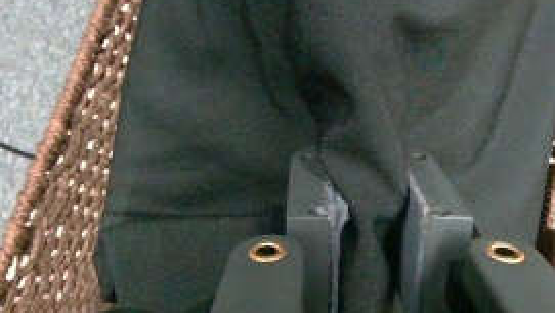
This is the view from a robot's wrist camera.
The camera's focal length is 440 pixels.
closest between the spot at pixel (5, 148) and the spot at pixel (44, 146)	spot at pixel (44, 146)
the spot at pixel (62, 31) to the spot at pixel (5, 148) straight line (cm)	31.7
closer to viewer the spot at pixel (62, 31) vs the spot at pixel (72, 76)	spot at pixel (72, 76)
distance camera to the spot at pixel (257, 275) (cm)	6.7
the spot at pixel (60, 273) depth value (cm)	26.0
